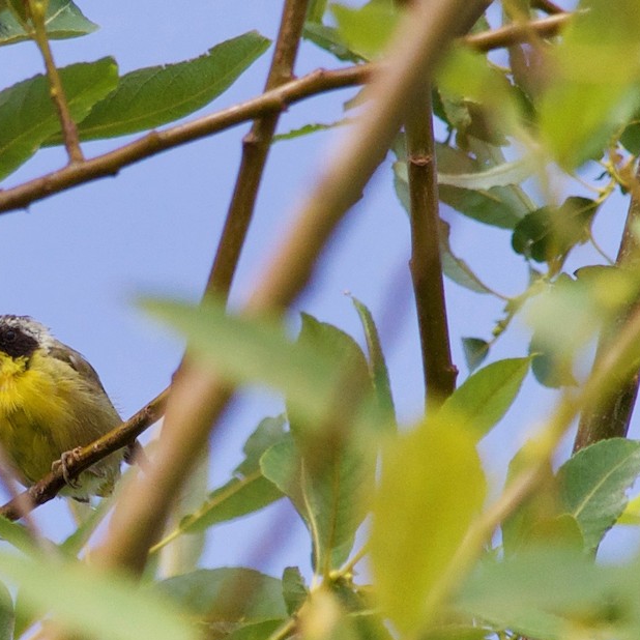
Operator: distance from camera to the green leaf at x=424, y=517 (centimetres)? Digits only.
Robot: 43.9
